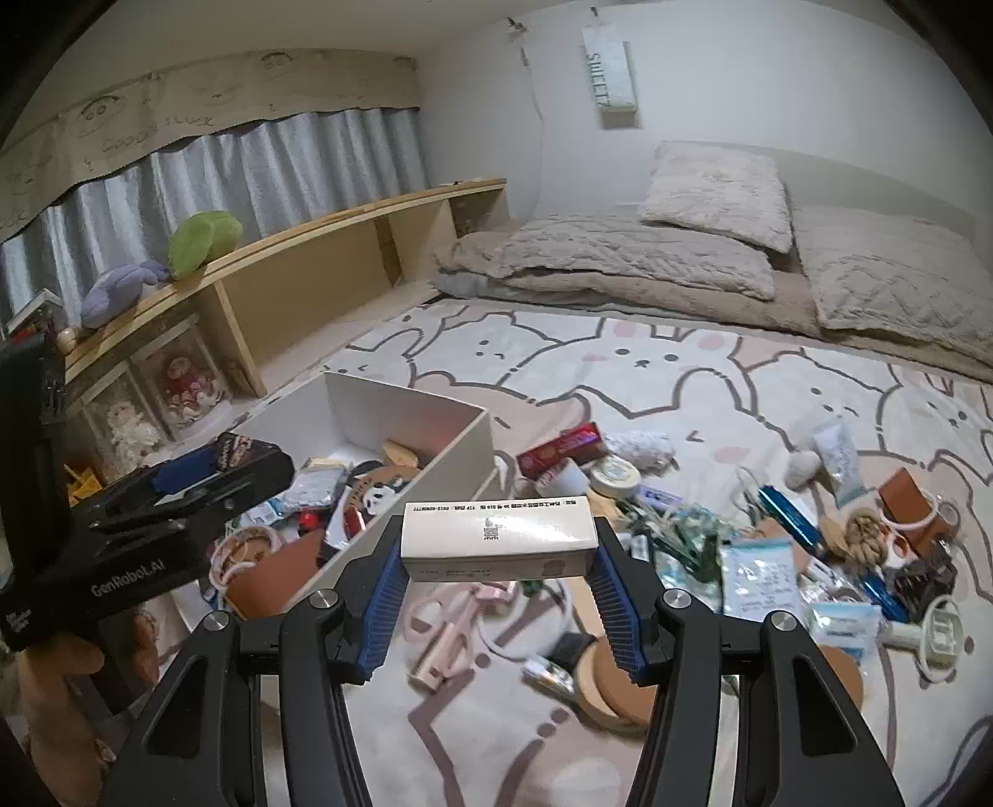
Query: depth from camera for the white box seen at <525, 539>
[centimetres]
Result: 10.1 cm
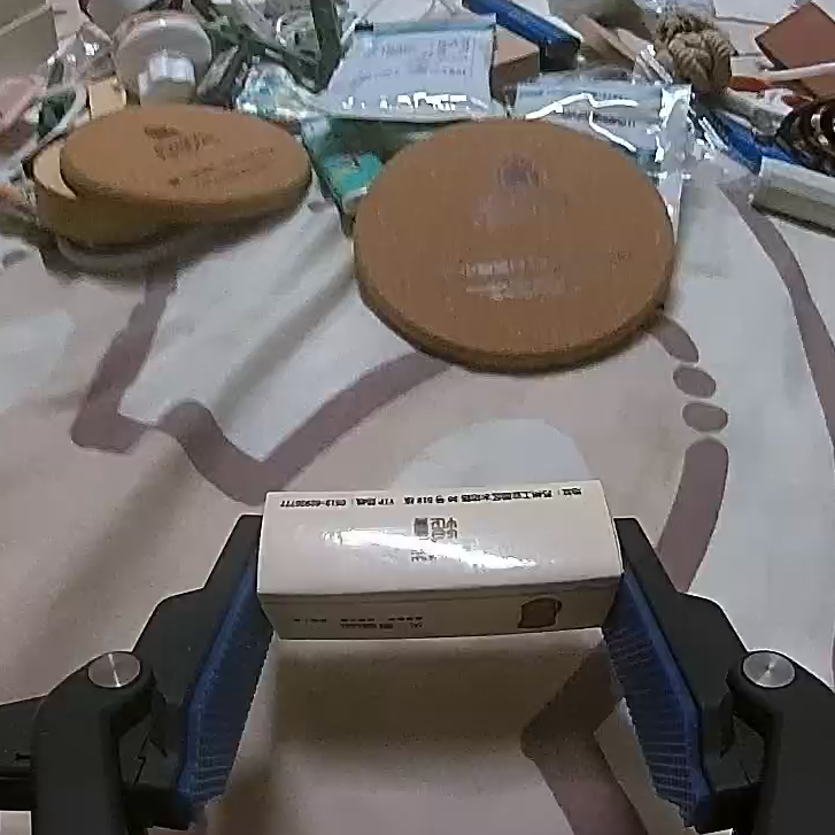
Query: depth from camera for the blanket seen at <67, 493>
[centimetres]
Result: 15.5 cm
